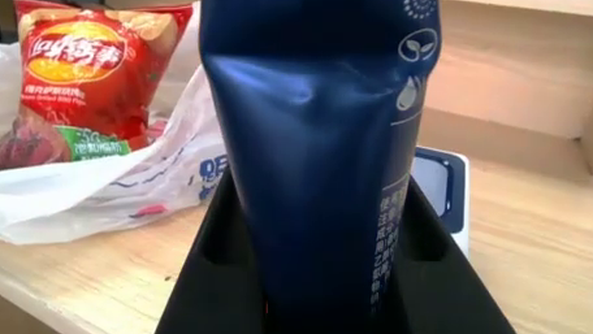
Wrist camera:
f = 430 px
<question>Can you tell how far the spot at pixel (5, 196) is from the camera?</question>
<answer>Its depth is about 26.0 cm.</answer>
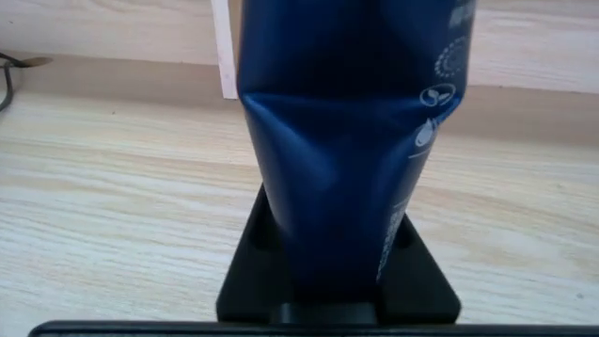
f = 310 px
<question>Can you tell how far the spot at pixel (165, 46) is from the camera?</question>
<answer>Its depth is about 43.1 cm.</answer>
